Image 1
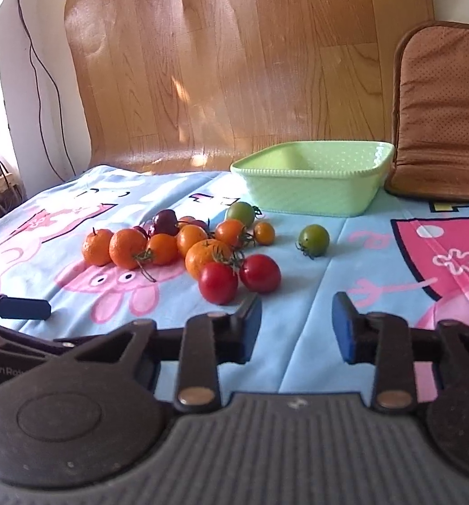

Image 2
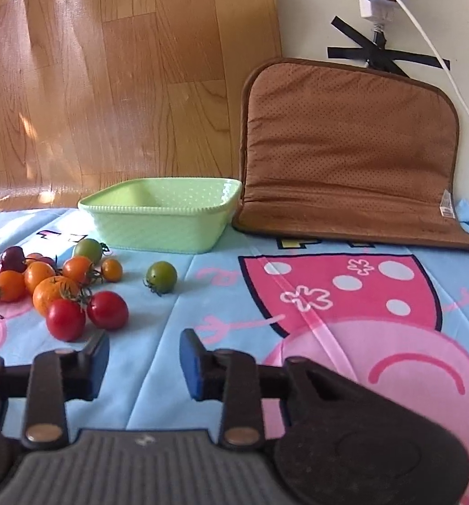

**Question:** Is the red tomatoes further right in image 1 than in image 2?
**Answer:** yes

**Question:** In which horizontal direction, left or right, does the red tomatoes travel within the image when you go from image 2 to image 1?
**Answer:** right

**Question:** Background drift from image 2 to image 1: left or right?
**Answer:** right

